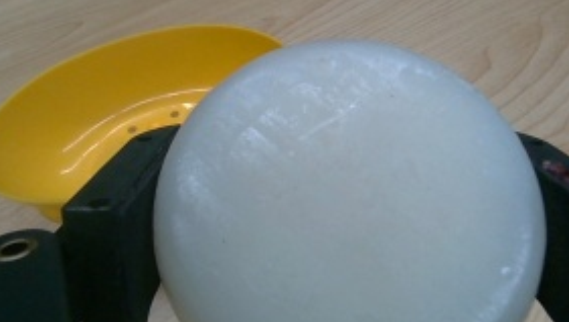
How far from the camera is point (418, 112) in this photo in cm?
7.2

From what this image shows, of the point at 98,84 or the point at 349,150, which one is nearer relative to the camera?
the point at 349,150

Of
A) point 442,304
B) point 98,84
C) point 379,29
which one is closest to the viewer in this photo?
point 442,304

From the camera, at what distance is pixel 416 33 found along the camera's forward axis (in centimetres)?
27.5

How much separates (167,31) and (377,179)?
0.15 m

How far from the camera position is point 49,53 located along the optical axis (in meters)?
0.26

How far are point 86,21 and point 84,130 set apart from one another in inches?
4.45

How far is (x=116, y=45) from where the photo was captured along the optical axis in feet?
0.62

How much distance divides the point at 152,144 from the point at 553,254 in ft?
0.25

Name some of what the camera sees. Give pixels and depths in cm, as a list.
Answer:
- white ball (347, 211): 6.8 cm
- yellow bowl (104, 116): 19.9 cm

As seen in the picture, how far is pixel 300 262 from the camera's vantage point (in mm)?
66

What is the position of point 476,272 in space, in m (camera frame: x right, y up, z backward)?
(0.028, -0.016, -0.066)

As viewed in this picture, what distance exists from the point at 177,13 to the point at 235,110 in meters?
0.23

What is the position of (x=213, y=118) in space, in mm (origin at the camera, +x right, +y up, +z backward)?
(-12, 7, -76)

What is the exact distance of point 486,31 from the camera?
0.912 ft

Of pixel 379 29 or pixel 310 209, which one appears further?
pixel 379 29

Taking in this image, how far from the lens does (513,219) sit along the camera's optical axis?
6.9cm

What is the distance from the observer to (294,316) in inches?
2.54
